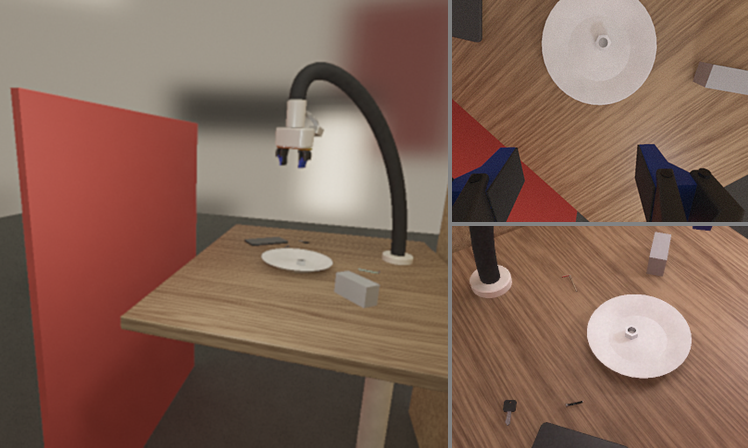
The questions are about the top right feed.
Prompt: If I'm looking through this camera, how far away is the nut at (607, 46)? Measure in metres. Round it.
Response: 0.34

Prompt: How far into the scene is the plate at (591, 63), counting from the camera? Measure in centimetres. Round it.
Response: 37

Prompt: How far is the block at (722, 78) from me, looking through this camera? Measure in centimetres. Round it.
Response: 33

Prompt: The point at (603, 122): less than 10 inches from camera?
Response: Nope

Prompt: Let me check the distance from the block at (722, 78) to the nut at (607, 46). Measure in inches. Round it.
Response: 8

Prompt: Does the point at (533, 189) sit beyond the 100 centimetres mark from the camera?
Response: Nope

